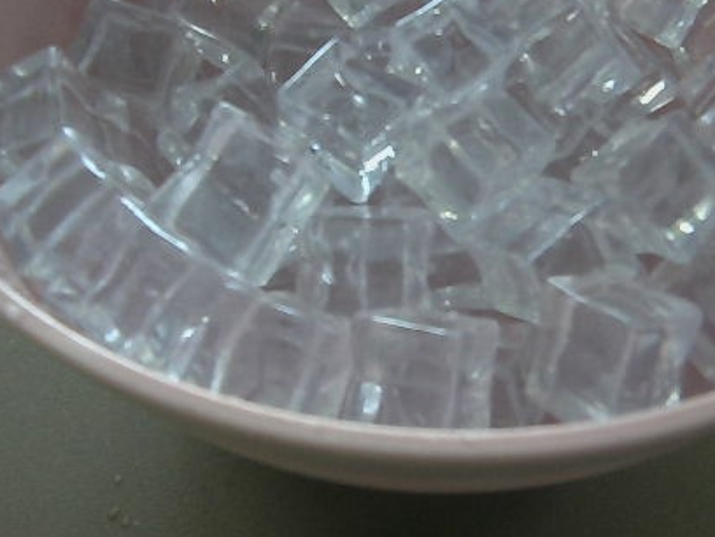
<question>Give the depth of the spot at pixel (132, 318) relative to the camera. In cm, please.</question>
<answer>13.7 centimetres</answer>
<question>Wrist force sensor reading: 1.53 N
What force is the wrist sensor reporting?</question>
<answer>The wrist sensor is reporting 1.53 N.</answer>
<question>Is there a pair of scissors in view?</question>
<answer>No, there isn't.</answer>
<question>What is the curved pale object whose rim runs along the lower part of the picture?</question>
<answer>A pale pink bowl</answer>
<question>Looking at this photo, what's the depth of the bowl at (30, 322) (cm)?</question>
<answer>10.5 centimetres</answer>
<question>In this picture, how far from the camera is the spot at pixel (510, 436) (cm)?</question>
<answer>9.6 centimetres</answer>
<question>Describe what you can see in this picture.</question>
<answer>A pale pink bowl filled with clear, ice-like cubes sits on a dark grey-green surface.</answer>
